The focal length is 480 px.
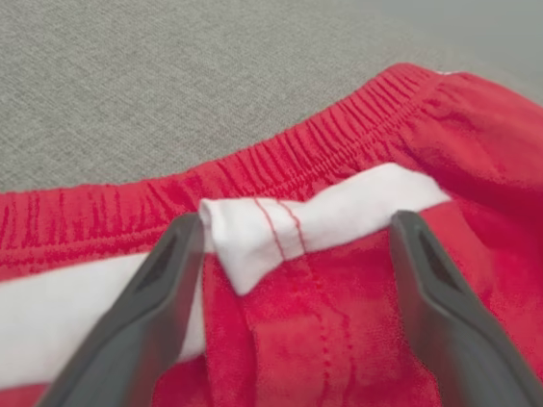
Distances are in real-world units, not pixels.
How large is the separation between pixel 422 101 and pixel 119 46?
0.124 metres

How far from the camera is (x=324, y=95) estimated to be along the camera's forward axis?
191 mm

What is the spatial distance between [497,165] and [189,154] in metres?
0.094

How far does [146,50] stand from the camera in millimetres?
195

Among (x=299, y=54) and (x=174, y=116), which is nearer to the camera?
(x=174, y=116)

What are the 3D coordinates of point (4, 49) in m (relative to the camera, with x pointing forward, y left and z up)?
(0.183, 0.102, 0.059)

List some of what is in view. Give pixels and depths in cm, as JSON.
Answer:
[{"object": "shorts", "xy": [541, 261], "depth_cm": 13.5}]

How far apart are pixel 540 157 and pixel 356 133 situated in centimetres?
4.9

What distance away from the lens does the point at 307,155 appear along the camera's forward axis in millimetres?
134

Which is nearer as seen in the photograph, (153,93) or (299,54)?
(153,93)

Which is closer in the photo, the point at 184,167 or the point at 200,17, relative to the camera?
the point at 184,167

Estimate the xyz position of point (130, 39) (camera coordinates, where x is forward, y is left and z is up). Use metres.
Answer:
(0.198, 0.059, 0.068)

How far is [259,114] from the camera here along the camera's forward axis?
17.7 cm

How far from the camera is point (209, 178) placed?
13.2cm

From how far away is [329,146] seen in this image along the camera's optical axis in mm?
134

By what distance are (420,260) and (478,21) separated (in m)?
0.489

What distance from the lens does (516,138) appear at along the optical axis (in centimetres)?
12.7

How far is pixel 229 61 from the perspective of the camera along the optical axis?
198 mm
